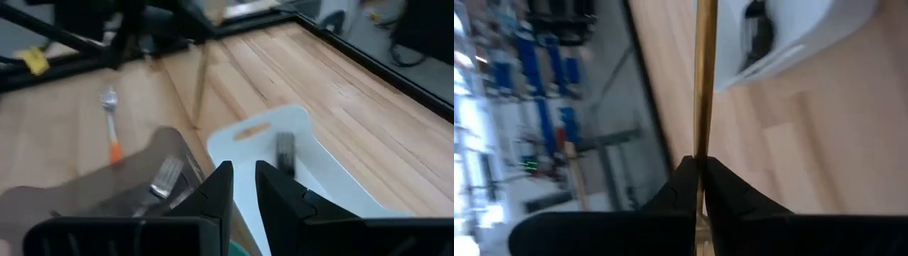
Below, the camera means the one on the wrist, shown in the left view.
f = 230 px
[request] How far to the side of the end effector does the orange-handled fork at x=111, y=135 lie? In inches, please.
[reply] left: 8.0 inches
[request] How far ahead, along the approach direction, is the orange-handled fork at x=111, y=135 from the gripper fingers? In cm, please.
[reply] 26.2 centimetres
